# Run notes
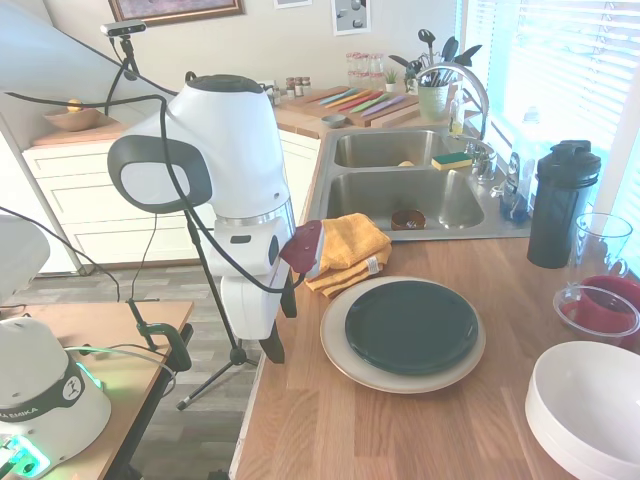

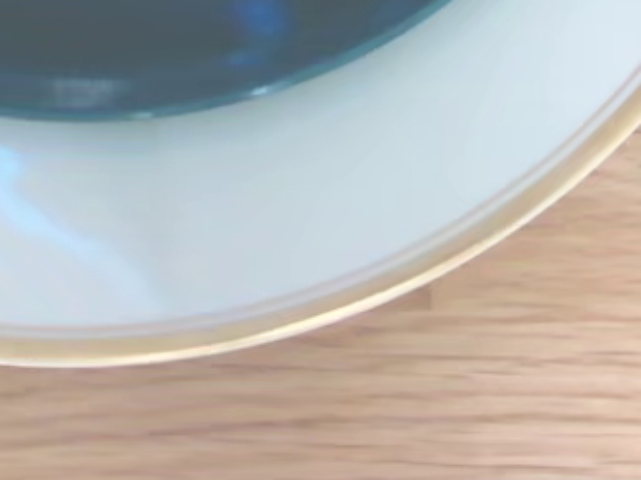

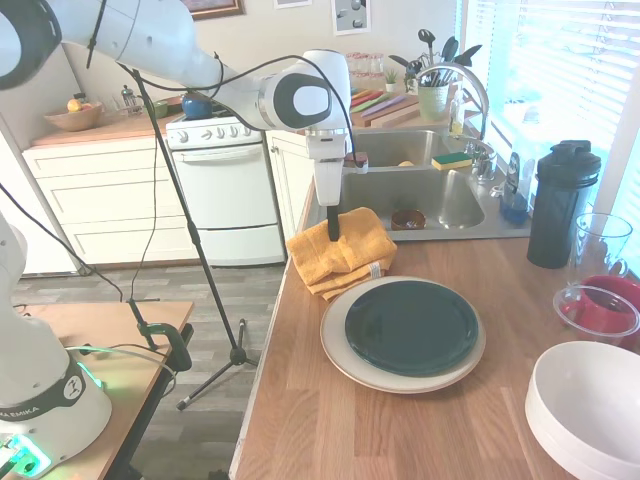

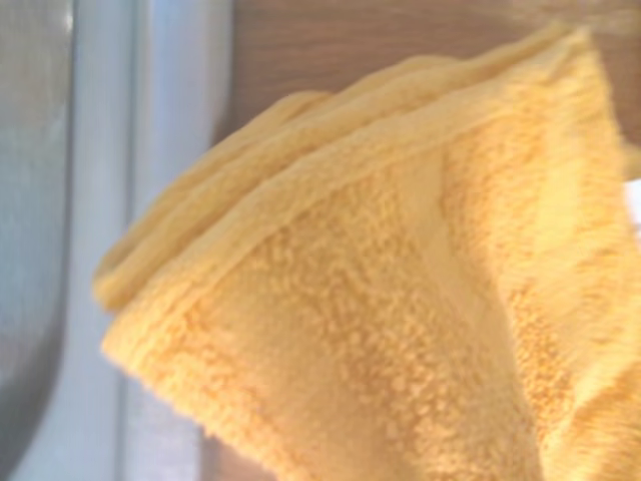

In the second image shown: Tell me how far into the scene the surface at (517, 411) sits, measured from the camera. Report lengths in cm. 21.3 centimetres.
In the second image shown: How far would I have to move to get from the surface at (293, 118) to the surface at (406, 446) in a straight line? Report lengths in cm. 6.3 centimetres.
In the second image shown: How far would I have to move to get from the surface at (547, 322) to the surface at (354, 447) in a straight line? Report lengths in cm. 4.2 centimetres.
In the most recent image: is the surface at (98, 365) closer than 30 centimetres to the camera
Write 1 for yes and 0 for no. 1
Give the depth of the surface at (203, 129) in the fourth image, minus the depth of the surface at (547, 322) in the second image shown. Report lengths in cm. -3.3 centimetres.
